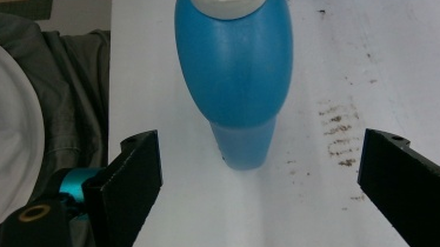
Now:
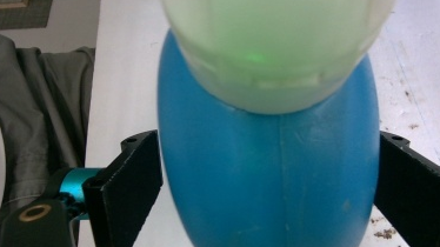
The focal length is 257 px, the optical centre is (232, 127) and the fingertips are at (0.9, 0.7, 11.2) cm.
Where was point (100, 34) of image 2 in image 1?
[114, 15]
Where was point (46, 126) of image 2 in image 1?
[72, 94]
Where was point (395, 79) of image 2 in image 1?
[360, 44]
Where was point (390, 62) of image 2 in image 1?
[356, 31]
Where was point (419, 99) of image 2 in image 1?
[378, 59]
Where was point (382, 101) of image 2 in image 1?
[349, 62]
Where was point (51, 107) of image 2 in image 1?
[74, 79]
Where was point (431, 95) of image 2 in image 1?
[388, 56]
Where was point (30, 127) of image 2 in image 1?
[59, 95]
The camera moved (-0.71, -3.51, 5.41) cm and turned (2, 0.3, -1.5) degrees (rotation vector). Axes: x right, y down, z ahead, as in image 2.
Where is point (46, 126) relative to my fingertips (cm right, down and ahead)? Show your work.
Match in image 1: (72, 94)
Lens distortion: small
Corrected for the turn = (72, 94) rotated by (-2, -0.3, 1.5) degrees = (72, 99)
Shift in y = 99 - 126 = -27 px
Pixels from centre = 99 - 127 = -28 px
Depth = (focal length * move down - pixels from centre * move ahead) / shift = (257 * (-3.51) - (-28) * 5.41) / (-27) = (-902.07 - (-151.48)) / (-27) = -750.59 / (-27) = 27.8 cm
Right of the camera ~ -20.4 cm
Down from the camera ~ -0.2 cm
Offset = (right, down, depth) - fingertips = (-20.4, -0.2, 27.8) - (0.9, 0.7, 11.2) = (-21.3, -0.9, 16.6) cm
Between the fingers? no
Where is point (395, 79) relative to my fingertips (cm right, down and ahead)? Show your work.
Match in image 1: (360, 44)
Lens distortion: small
Corrected for the turn = (360, 44) rotated by (-2, -0.3, 1.5) degrees = (359, 57)
Shift in x = 359 - 395 = -36 px
Pixels from centre = 359 - 232 = 127 px
Depth = (focal length * move right - pixels from centre * move ahead) / shift = (257 * (-0.71) - 127 * 5.41) / (-36) = (-182.47 - 687.07) / (-36) = -869.54 / (-36) = 24.2 cm
Right of the camera ~ 15.6 cm
Down from the camera ~ -4.6 cm
Offset = (right, down, depth) - fingertips = (15.6, -4.6, 24.2) - (0.9, 0.7, 11.2) = (14.7, -5.3, 13.0) cm
Between the fingers? no
